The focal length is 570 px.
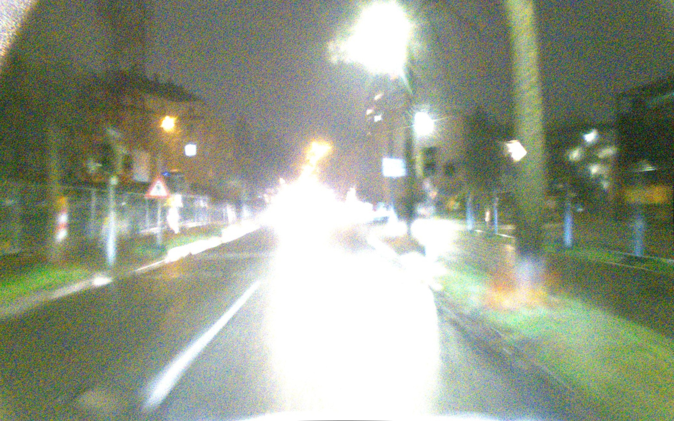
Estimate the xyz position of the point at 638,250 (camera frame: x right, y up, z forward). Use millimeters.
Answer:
(6637, -930, 12719)

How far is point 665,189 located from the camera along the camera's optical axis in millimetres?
11201

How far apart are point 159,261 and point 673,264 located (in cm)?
1416

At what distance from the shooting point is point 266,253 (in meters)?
17.4

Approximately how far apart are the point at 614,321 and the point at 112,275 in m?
10.4

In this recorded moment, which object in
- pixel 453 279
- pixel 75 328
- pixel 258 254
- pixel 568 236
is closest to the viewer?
pixel 75 328

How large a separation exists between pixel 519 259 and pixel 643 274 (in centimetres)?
367

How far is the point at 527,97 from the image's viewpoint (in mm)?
7927

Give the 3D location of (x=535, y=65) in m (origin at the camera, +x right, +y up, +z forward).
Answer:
(2.70, 1.89, 7.93)

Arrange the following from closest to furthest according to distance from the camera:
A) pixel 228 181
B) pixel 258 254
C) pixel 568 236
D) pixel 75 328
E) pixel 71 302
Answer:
1. pixel 75 328
2. pixel 71 302
3. pixel 258 254
4. pixel 568 236
5. pixel 228 181

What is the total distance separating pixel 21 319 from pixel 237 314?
3.09 meters

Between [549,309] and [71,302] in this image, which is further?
[71,302]

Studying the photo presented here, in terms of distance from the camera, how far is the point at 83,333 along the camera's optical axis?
702 centimetres

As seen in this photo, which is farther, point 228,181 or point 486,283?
point 228,181

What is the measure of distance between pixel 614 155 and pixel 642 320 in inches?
964

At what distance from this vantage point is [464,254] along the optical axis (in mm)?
14914

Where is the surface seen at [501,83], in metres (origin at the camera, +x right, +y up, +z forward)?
(2.27, 1.68, 8.08)

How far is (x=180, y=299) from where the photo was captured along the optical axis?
368 inches

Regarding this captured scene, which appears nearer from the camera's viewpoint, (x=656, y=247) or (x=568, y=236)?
(x=656, y=247)

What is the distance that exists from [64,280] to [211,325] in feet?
17.5

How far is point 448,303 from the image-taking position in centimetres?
881

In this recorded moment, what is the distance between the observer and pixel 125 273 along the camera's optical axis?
1337 centimetres

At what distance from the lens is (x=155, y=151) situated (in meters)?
18.4
